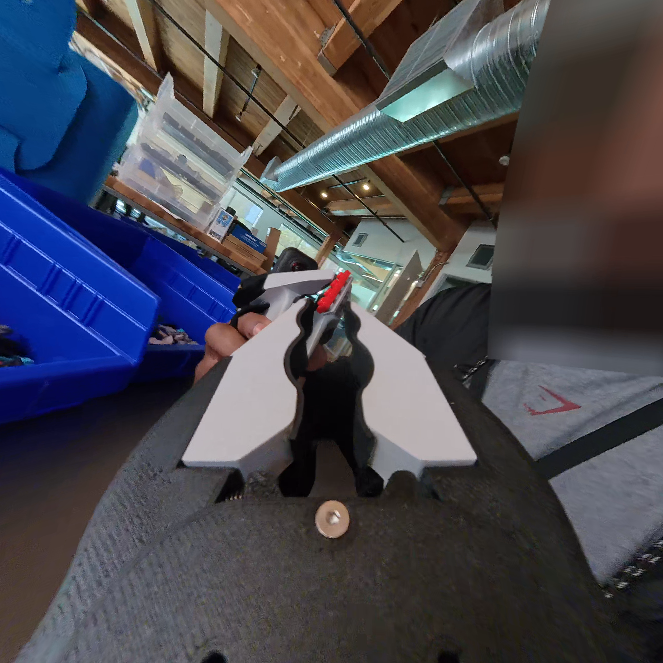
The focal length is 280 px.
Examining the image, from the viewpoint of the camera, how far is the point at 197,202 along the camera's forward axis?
4.670 feet

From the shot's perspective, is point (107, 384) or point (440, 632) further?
point (107, 384)

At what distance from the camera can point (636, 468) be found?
0.654ft

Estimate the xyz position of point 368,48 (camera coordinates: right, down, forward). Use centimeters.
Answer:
(30.2, -227.8, 224.2)

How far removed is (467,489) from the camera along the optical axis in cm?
5.8

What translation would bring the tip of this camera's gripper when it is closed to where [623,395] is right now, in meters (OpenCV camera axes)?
(0.243, 0.069, 0.080)

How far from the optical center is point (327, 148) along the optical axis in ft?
10.994

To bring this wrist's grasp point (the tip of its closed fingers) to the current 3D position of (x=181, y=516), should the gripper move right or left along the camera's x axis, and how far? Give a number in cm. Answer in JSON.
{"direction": "left", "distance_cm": 3.0}

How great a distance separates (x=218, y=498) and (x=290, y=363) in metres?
0.045

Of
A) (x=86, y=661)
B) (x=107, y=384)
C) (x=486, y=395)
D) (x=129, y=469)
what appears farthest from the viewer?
(x=486, y=395)

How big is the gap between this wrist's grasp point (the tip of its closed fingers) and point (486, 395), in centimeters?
25.2

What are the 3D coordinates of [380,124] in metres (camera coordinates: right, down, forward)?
(0.425, -1.786, 2.400)

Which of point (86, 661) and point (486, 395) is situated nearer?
point (86, 661)

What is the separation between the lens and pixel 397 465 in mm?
66

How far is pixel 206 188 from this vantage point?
1.429 m

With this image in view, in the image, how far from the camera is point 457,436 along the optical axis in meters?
0.069

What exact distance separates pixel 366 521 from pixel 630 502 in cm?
25.7

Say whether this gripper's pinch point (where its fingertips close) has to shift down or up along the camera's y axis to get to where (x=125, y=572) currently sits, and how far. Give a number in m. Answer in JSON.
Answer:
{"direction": "down", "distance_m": 0.054}

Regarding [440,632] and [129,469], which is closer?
[440,632]

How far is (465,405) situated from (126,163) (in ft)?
5.602

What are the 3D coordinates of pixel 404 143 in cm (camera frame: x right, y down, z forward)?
(64.5, -164.9, 244.4)

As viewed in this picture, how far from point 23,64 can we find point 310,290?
0.433m

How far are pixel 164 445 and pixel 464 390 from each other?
8.1 centimetres

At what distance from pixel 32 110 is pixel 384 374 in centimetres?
50.3

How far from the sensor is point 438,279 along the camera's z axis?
181.14 inches

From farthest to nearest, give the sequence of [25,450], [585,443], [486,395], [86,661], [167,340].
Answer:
[167,340]
[486,395]
[585,443]
[25,450]
[86,661]

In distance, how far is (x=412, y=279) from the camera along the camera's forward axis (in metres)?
4.815
